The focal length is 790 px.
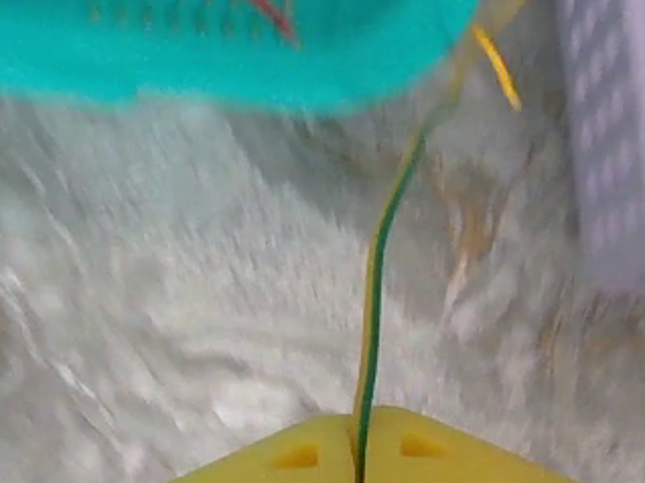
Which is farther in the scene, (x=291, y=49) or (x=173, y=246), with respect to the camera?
(x=173, y=246)

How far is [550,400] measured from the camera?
0.238 m

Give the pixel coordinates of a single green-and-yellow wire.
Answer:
(376, 281)

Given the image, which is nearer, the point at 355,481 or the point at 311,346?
the point at 355,481

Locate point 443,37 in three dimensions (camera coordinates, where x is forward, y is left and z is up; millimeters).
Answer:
(145, -23, 38)

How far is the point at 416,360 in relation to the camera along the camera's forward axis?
0.240 metres

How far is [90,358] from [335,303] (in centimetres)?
7.4

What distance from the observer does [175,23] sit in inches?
9.95

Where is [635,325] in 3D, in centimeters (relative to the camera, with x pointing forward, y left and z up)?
(24.1, -9.5, -2.5)

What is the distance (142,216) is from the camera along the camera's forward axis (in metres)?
0.248

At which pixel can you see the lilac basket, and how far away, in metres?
[621,155], 0.194 metres

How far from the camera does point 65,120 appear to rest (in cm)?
25.3

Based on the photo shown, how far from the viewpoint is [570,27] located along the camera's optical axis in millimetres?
233

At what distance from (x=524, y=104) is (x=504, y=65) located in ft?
0.048

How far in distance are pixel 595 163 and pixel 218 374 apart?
0.125 meters

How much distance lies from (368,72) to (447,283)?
0.112m

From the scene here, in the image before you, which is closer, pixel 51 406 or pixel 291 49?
pixel 291 49

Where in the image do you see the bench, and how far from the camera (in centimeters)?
(5, 337), 24.3 centimeters

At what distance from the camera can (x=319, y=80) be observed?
0.476 ft

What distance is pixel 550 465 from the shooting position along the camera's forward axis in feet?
0.773
